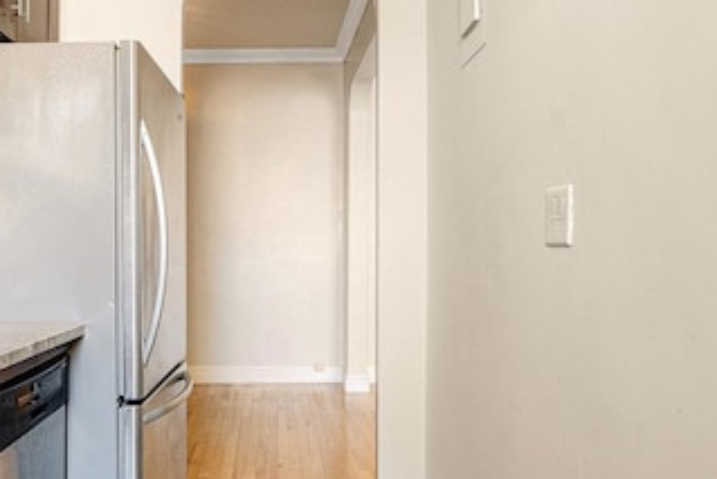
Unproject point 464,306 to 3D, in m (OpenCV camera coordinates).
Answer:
(0.30, 0.20, 2.21)

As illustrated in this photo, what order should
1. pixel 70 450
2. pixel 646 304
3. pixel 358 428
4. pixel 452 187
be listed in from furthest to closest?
pixel 358 428 → pixel 452 187 → pixel 70 450 → pixel 646 304

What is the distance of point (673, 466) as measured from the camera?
1.07 metres

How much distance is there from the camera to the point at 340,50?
5625 mm

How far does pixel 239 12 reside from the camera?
467cm

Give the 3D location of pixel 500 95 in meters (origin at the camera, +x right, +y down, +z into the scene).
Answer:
(0.34, -0.36, 1.86)

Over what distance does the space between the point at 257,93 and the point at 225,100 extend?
0.26 m

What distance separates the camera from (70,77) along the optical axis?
5.99 feet

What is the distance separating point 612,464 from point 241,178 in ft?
15.3

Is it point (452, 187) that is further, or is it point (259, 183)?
point (259, 183)

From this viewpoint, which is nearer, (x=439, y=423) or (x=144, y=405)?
(x=144, y=405)

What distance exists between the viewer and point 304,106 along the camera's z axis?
5.72 metres

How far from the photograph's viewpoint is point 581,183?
1.38m

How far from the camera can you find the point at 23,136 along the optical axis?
1.81 m

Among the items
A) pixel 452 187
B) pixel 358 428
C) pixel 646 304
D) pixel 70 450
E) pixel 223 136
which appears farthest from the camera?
pixel 223 136

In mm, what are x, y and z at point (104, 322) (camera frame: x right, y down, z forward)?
(-687, 226, 1836)

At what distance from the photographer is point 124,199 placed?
1.84m

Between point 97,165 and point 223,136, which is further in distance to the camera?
point 223,136

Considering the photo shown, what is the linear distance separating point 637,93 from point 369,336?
4530 millimetres

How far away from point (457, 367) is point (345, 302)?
10.8 feet

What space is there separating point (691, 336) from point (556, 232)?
478 millimetres

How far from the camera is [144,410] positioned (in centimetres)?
192

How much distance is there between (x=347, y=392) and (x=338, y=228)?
1.26 metres
